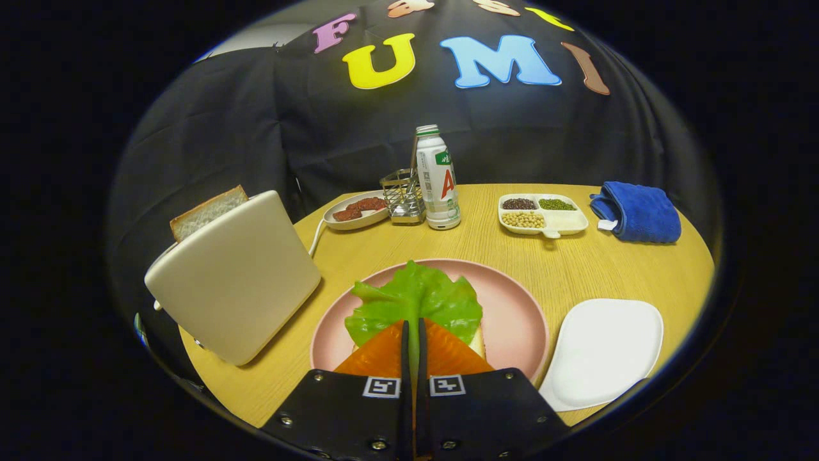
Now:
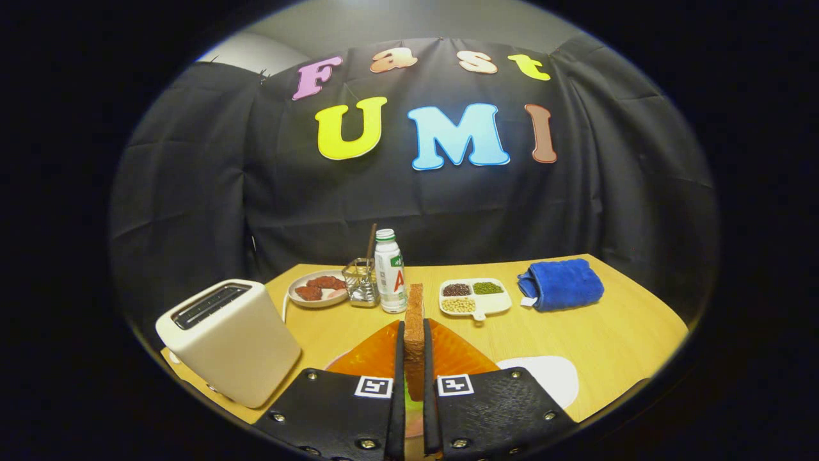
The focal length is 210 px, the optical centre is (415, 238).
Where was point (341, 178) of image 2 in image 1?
[380, 104]
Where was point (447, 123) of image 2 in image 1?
[485, 49]
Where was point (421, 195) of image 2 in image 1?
[470, 111]
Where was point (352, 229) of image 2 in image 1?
[397, 151]
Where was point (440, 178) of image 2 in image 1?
[488, 95]
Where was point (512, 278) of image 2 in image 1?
[583, 198]
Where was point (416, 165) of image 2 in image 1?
[459, 84]
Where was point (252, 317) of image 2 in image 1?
[247, 221]
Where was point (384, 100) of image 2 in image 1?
[411, 35]
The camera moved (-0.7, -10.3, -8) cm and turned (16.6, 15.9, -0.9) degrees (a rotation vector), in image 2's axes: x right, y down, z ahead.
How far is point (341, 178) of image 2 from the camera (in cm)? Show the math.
Same point in image 1: (380, 104)
Lens distortion: too large to triangulate
Depth ≈ 77.9 cm
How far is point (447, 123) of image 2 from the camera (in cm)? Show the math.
Same point in image 1: (485, 49)
Lens distortion: too large to triangulate
Depth ≈ 69.2 cm
